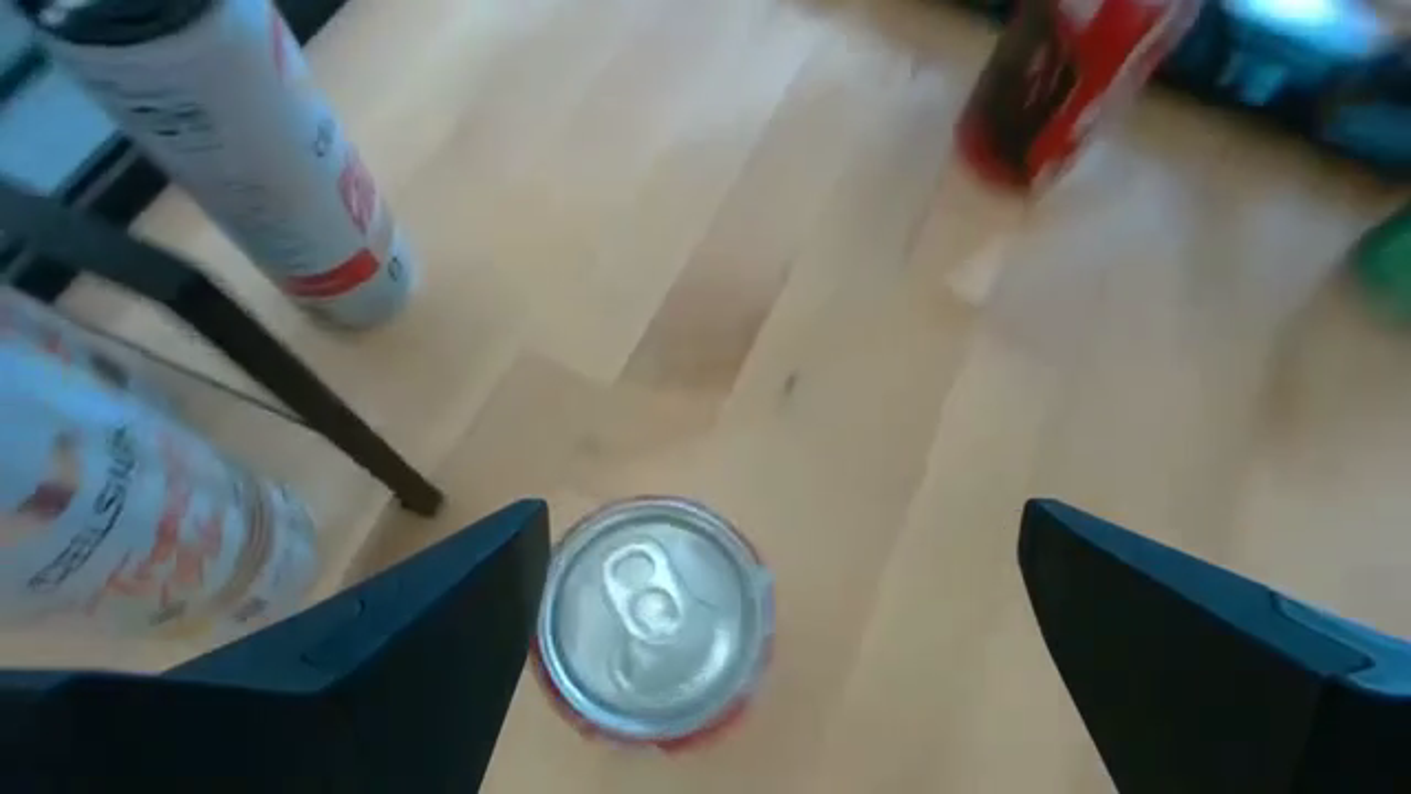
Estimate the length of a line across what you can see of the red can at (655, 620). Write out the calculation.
True span ≈ 5.7 cm
Endpoints: (655, 497), (655, 744)
Apparent span = 744 - 497 = 247 px
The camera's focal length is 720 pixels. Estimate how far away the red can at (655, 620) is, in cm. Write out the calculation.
Distance = focal length × true span / apparent span = 720 × 5.7 / 247 = 16.6 cm
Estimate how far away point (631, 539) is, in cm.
17.6
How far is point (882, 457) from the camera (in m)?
0.32
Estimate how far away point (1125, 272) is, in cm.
36.6
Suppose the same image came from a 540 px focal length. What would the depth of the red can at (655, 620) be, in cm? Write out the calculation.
Distance = focal length × true span / apparent span = 540 × 5.7 / 247 = 12.5 cm
